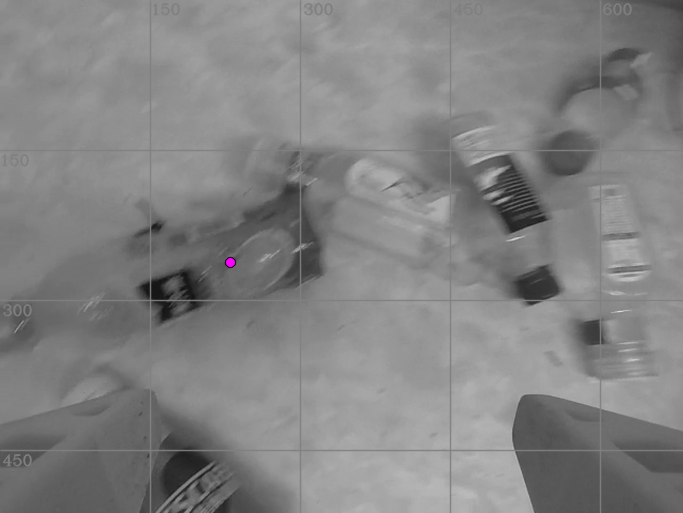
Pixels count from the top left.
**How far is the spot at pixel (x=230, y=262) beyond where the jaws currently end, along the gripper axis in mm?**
161 millimeters.

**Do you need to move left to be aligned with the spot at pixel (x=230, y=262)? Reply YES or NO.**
YES.

